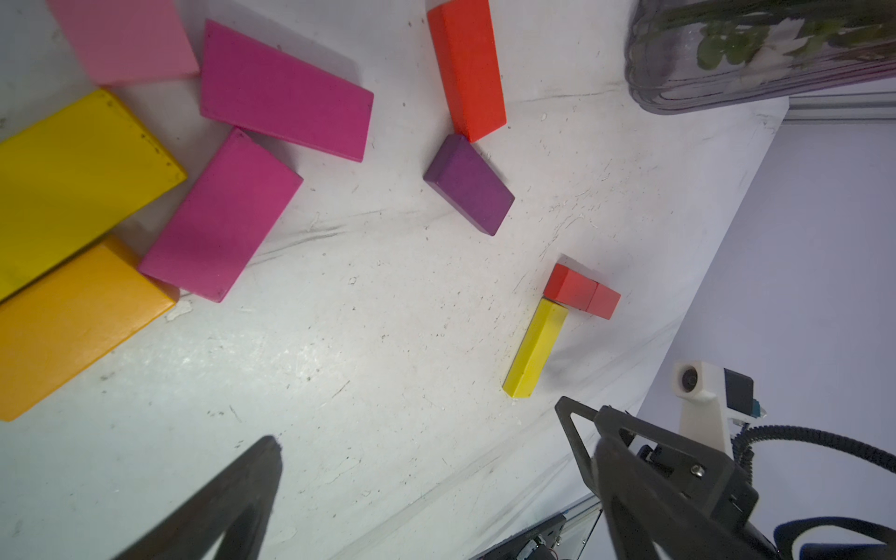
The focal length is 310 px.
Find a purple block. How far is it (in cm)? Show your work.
Pixel: (462, 178)
Endpoints: (452, 206), (489, 166)
Size in the image = √((489 - 452)² + (206 - 166)²) = 54 px
Actual size ≈ 3.1 cm
Distance from the camera = focal length × actual size / size in the image = 310 × 3.1 / 54 = 17.8 cm
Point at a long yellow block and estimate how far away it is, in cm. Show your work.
Pixel: (546, 325)
Endpoints: (514, 397), (556, 303)
Size in the image = √((556 - 514)² + (397 - 303)²) = 103 px
Actual size ≈ 8.9 cm
Distance from the camera = focal length × actual size / size in the image = 310 × 8.9 / 103 = 26.8 cm
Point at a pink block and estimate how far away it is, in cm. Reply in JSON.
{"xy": [269, 94], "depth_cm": 11.6}
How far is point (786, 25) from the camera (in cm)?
17.8
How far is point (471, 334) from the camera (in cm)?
24.6
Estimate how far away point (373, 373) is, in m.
0.204
